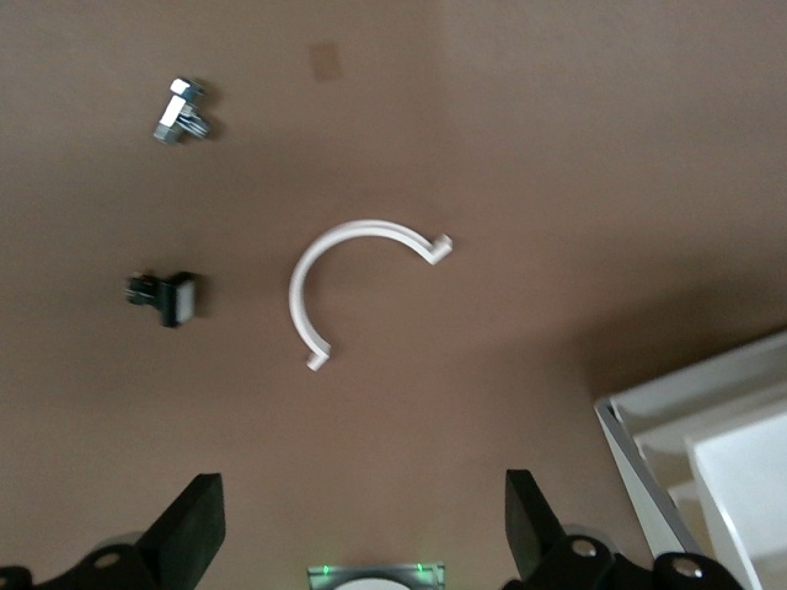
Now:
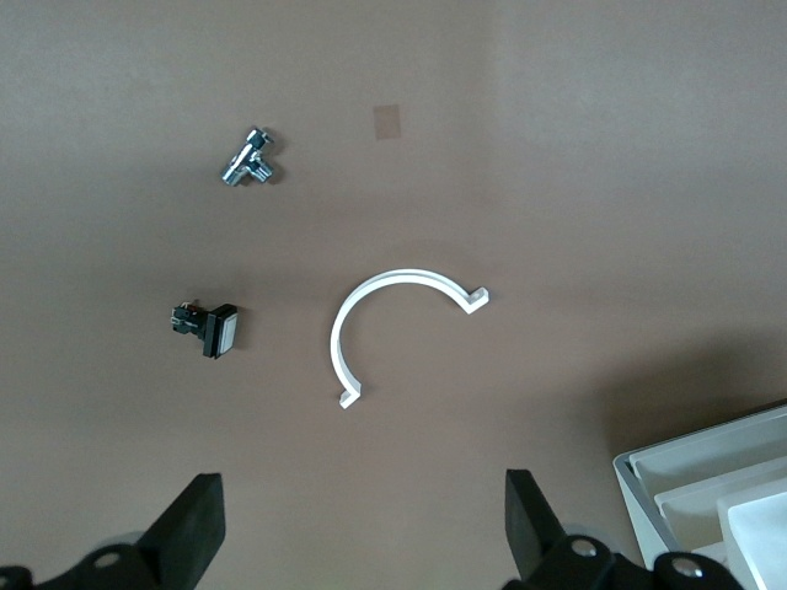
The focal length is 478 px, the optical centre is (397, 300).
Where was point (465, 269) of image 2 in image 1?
[424, 217]
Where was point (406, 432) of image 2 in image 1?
[380, 390]
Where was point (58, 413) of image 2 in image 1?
[27, 394]
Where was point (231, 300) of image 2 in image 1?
[185, 267]
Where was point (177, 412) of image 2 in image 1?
[147, 385]
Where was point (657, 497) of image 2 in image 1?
[637, 438]
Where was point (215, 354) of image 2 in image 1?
[175, 324]
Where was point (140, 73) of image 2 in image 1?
[51, 24]
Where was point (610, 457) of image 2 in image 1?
[591, 401]
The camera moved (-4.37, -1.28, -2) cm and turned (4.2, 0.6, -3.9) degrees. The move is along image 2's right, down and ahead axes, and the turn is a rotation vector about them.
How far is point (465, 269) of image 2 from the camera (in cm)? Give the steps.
In image 1: (424, 217)
Lens distortion: small
With the camera's turn undone = (424, 217) rotated by (-4.2, -0.6, 3.9) degrees = (423, 255)
Disparity in x = 423 - 465 = -42 px
Pixels from centre = 423 - 397 = 26 px
Depth = (focal length * move right - pixels from centre * move ahead) / disparity = (478 * (-4.37) - 26 * (-2)) / (-42) = (-2088.86 - (-52)) / (-42) = -2036.86 / (-42) = 48.5 cm
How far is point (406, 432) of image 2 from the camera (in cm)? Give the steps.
In image 1: (380, 390)
Lens distortion: small
With the camera's turn undone = (380, 390) rotated by (-4.2, -0.6, 3.9) degrees = (367, 425)
Disparity in x = 367 - 406 = -39 px
Pixels from centre = 367 - 397 = -30 px
Depth = (focal length * move right - pixels from centre * move ahead) / disparity = (478 * (-4.37) - (-30) * (-2)) / (-39) = (-2088.86 - 60) / (-39) = -2148.86 / (-39) = 55.1 cm
